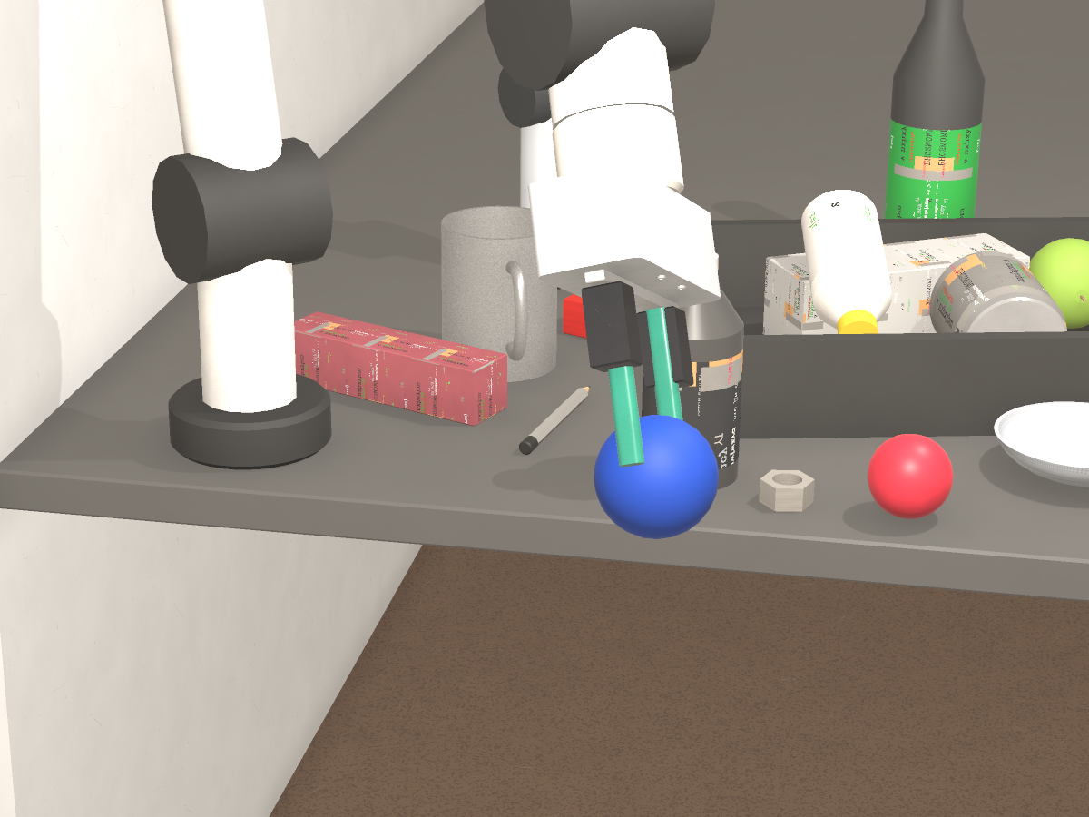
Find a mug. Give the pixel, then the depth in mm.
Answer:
(497, 289), 1778 mm

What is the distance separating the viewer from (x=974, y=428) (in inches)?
67.26

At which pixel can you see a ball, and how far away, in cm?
(909, 476), 153.8 cm

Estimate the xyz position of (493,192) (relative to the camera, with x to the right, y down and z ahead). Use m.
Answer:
(-0.050, -0.211, 2.295)

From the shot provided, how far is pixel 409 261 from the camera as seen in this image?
208.6cm

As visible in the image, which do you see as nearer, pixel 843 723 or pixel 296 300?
pixel 296 300

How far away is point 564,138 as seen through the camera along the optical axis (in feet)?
4.164

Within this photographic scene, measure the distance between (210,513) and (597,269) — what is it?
0.497 m

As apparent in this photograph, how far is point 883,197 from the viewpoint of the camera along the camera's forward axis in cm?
229.1

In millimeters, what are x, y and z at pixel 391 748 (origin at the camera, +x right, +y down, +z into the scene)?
(-165, 367, 2536)

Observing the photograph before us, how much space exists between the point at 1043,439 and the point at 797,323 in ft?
0.780

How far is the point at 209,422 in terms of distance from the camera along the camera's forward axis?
5.351 ft

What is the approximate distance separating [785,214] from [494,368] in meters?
0.593

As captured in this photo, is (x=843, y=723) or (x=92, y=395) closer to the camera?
(x=92, y=395)

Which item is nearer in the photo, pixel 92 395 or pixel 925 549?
pixel 925 549

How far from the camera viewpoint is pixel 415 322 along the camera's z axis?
1934mm

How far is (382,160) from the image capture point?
7.886 ft

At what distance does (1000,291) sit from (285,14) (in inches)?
32.51

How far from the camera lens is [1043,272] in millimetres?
1893
